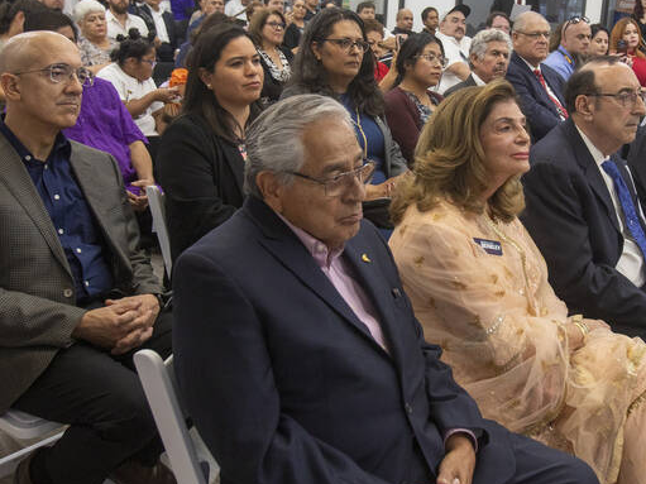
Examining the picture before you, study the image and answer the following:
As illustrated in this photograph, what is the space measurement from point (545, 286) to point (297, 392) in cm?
92

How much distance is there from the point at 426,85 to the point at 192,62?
1438mm

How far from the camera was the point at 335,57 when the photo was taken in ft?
9.96

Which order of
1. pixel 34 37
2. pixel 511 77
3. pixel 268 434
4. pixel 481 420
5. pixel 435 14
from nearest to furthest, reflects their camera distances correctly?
pixel 268 434 → pixel 481 420 → pixel 34 37 → pixel 511 77 → pixel 435 14

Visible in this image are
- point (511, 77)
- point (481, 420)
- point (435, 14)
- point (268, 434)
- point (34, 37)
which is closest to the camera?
point (268, 434)

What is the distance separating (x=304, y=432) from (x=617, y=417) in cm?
83

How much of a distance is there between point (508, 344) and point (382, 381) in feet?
1.49

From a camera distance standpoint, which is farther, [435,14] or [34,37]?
[435,14]

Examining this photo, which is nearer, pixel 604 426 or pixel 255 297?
pixel 255 297

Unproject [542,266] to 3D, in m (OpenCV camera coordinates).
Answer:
(0.60, 0.07, 2.01)

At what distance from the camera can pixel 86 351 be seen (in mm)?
1893

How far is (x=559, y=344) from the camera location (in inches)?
69.5

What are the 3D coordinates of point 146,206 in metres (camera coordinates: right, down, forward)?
(-0.69, -0.15, 3.13)

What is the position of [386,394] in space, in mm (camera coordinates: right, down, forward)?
(121, 280, 1421)

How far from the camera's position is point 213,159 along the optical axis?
2.44 metres

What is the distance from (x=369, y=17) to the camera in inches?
287

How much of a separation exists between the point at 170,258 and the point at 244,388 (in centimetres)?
124

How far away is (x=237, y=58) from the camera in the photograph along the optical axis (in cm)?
251

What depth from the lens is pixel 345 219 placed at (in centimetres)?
143

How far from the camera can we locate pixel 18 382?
1.87 meters

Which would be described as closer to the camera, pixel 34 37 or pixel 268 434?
pixel 268 434

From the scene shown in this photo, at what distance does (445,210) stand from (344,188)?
0.47 metres

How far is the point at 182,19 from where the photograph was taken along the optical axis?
10.1m
